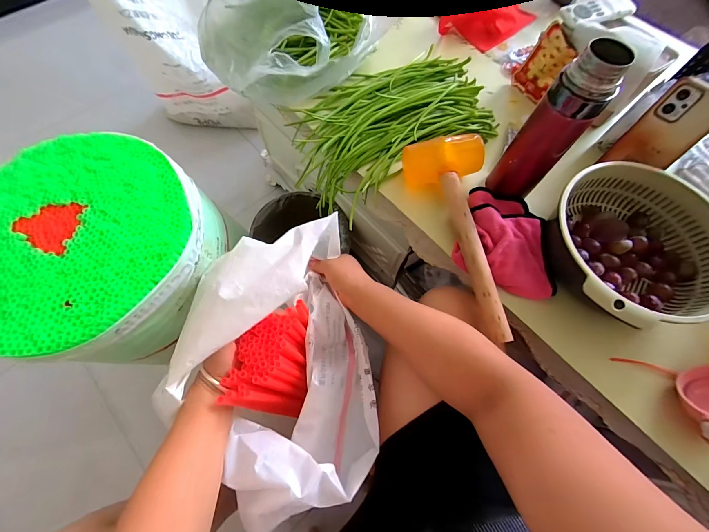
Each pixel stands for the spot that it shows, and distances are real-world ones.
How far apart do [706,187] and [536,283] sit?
406 millimetres

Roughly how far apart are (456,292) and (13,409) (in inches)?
67.16

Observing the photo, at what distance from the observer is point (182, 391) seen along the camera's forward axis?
36.6 centimetres

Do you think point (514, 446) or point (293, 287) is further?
point (293, 287)

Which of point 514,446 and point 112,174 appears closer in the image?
point 514,446

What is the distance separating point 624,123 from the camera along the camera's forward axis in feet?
1.62

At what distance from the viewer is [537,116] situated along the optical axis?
37.7 cm

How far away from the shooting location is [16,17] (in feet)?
4.71

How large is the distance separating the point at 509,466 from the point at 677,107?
52.4cm

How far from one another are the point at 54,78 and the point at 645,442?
8.328 feet

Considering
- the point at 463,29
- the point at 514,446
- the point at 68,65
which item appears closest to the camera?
the point at 514,446

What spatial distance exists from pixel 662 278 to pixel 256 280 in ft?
1.82

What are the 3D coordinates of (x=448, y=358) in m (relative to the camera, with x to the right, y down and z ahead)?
(0.107, 0.106, 0.348)

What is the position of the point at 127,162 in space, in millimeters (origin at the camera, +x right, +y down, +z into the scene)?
(-350, -159, 471)

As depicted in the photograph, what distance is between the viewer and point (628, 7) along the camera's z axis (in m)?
0.52

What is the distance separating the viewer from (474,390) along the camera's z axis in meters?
0.32

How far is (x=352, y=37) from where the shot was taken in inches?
22.54

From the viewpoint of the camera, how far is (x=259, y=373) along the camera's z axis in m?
0.37

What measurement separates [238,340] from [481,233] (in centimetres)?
36.3

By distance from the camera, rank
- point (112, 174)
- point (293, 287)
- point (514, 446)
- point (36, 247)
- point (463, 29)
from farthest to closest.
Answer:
point (463, 29), point (112, 174), point (36, 247), point (293, 287), point (514, 446)

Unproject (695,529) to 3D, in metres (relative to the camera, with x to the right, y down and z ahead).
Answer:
(0.210, 0.162, 0.187)

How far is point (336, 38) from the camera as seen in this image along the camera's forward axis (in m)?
0.57

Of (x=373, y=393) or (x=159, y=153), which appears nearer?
(x=373, y=393)
